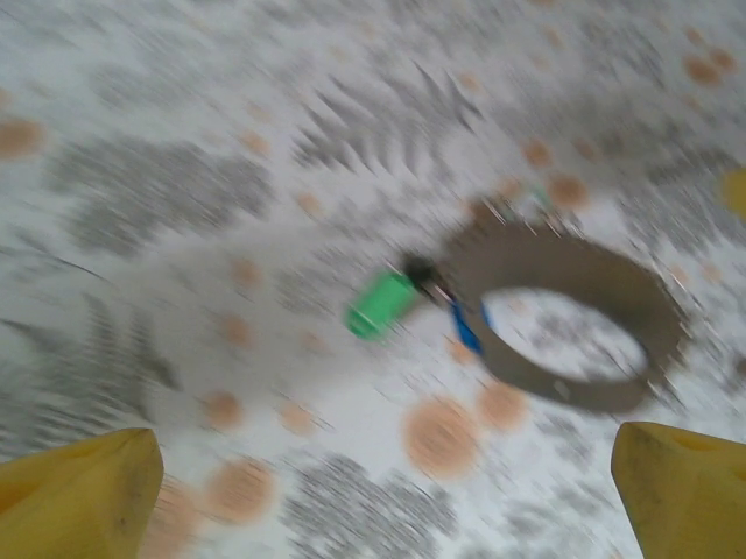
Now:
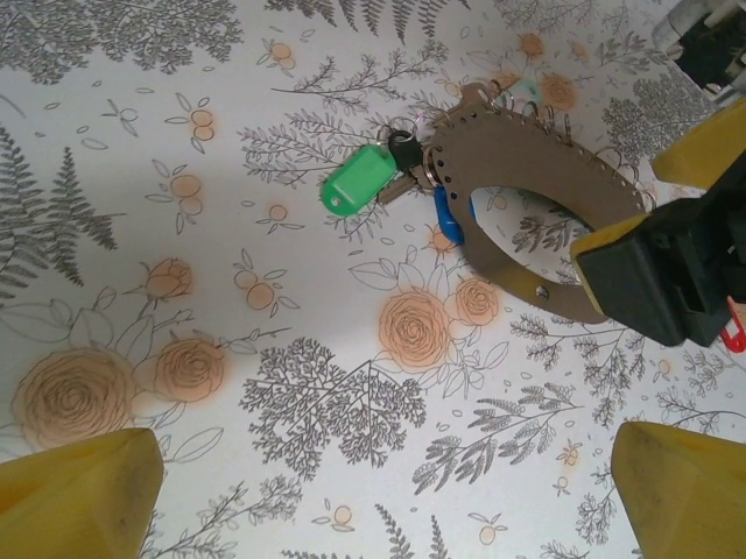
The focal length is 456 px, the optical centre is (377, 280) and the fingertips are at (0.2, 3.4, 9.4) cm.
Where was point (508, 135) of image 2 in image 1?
[517, 242]
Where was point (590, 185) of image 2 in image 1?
[607, 277]
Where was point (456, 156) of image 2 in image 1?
[462, 266]
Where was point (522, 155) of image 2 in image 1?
[533, 258]
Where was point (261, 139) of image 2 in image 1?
[294, 279]
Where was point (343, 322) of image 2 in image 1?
[372, 438]
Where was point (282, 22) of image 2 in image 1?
[307, 176]
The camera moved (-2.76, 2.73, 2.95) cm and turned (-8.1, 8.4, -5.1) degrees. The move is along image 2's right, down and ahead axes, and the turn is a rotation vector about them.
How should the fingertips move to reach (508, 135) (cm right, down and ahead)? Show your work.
In image 1: (517, 242)
Lens distortion: small
Without the rotation = (517, 242) rotated by (8.1, -8.4, 5.1) degrees = (454, 188)
Disparity in x = 454 - 508 = -54 px
Pixels from centre = 454 - 377 = 77 px
Depth = (focal length * move right - pixels from centre * move ahead) / disparity = (456 * (-2.76) - 77 * 2.95) / (-54) = (-1258.56 - 227.15) / (-54) = -1485.71 / (-54) = 27.5 cm
Right of the camera = (x - centre x) * depth / focal length = (508 - 377) * 27.5 / 456 = 7.9 cm
Down from the camera = (y - centre y) * depth / focal length = (135 - 280) * 27.5 / 456 = -8.7 cm
From the fingertips = (right, down, depth) - fingertips = (7.9, -8.7, 27.5) - (0.2, 3.4, 9.4) = (7.7, -12.1, 18.1) cm
Would the fingertips close on that exact spot? no
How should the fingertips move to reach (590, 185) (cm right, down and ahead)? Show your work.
In image 1: (607, 277)
Lens distortion: small
Without the rotation = (607, 277) rotated by (8.1, -8.4, 5.1) degrees = (532, 231)
Disparity in x = 532 - 590 = -58 px
Pixels from centre = 532 - 377 = 155 px
Depth = (focal length * move right - pixels from centre * move ahead) / disparity = (456 * (-2.76) - 155 * 2.95) / (-58) = (-1258.56 - 457.25) / (-58) = -1715.81 / (-58) = 29.6 cm
Right of the camera = (x - centre x) * depth / focal length = (590 - 377) * 29.6 / 456 = 13.8 cm
Down from the camera = (y - centre y) * depth / focal length = (185 - 280) * 29.6 / 456 = -6.2 cm
From the fingertips = (right, down, depth) - fingertips = (13.8, -6.2, 29.6) - (0.2, 3.4, 9.4) = (13.6, -9.6, 20.2) cm
Would the fingertips close on that exact spot? no
